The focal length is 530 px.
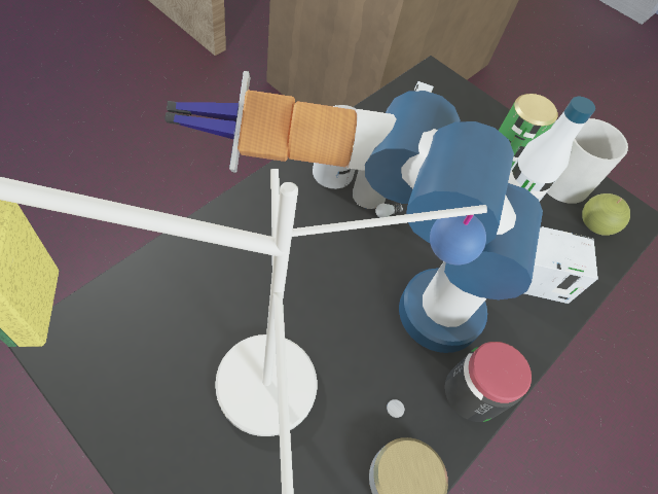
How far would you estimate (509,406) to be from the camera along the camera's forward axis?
2.045 ft

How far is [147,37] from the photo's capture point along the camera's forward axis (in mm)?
2294

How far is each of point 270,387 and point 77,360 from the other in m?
0.25

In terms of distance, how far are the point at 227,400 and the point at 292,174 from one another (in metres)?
0.38

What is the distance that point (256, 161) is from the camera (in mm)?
2014

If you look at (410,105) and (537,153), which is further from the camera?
(537,153)

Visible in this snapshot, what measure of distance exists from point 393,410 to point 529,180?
1.202 ft

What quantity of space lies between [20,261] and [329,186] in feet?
1.85

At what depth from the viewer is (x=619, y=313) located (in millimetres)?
1876

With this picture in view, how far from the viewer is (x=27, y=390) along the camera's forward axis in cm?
147.0

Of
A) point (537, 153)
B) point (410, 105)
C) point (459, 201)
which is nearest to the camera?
point (459, 201)

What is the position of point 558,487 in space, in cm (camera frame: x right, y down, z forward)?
(64.4, 67.5, 154.6)

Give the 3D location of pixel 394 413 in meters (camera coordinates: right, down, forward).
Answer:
(0.081, 0.208, 0.675)

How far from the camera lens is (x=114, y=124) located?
6.620ft

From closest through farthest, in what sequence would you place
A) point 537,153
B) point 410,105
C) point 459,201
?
1. point 459,201
2. point 410,105
3. point 537,153

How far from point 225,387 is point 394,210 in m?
0.37

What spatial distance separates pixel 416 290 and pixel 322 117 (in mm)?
282

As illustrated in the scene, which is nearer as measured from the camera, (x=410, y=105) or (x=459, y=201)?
(x=459, y=201)

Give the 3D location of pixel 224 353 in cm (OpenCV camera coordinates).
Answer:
(-13.5, 13.8, 68.6)

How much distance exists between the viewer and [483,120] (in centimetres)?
97.5

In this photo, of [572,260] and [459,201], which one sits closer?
[459,201]

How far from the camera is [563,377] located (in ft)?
5.66

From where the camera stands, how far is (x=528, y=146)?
29.49 inches
